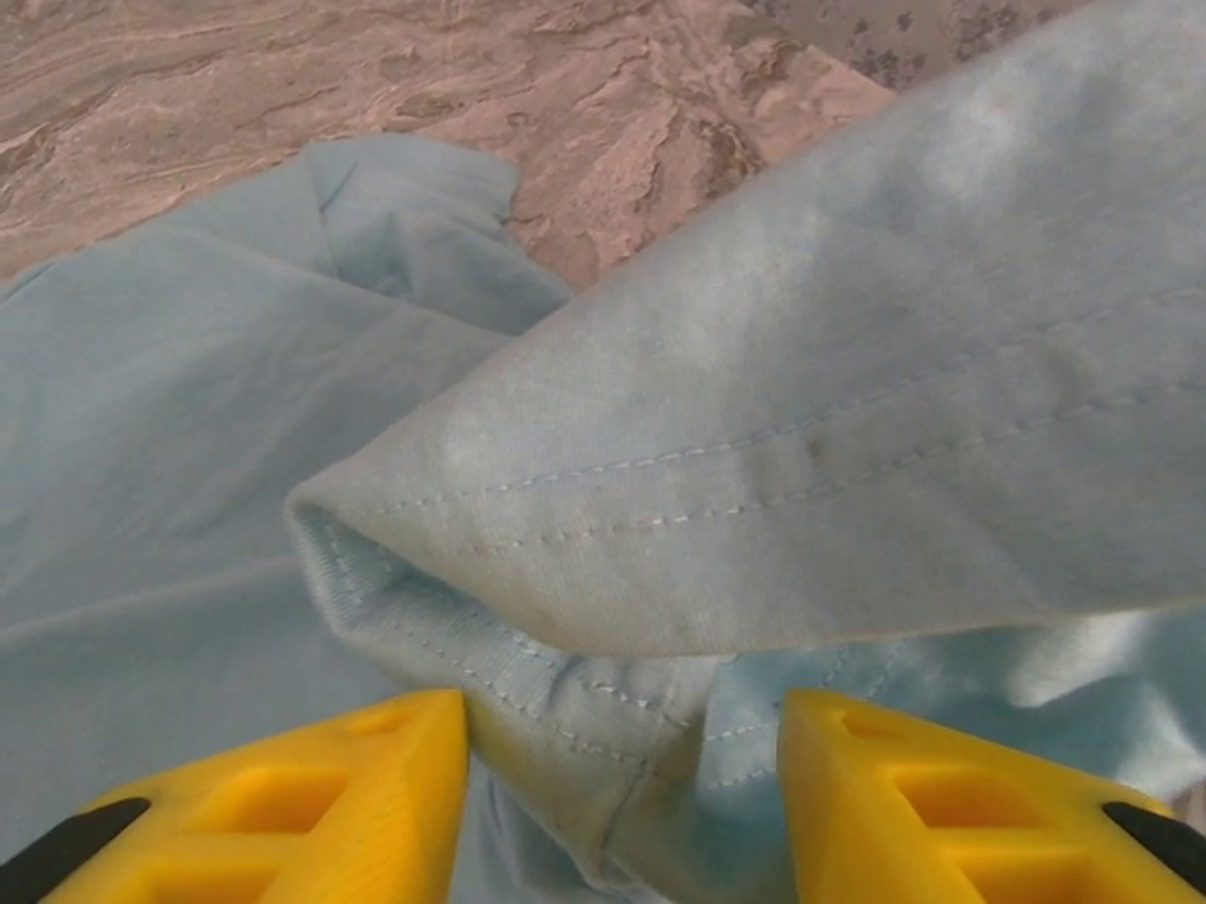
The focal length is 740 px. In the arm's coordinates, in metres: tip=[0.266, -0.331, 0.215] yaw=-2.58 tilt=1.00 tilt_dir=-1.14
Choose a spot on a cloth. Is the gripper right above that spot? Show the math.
Cloth: at (863, 441)
Spot straight below the gripper: (622, 731)
Offset right in the image: about 0.014 m
Offset up in the image: about 0.019 m
Image right, in the arm's axes = (cos(yaw), sin(yaw)) = (cos(-2.58), sin(-2.58)) = (-0.846, -0.533)
Image up, in the arm's axes = (-sin(yaw), cos(yaw)) = (0.533, -0.846)
Move = offset right * image right + offset up * image up = 0.014 * (-0.846, -0.533) + 0.019 * (0.533, -0.846) = (-0.002, -0.024) m
New position = tip + move = (0.266, -0.331) + (-0.002, -0.024) = (0.264, -0.355) m
Distance to move = sqrt((-0.002)^2 + (-0.024)^2) = 0.024 m
Lined up (within 0.02 m)? 0.024 >= 0.02, so no
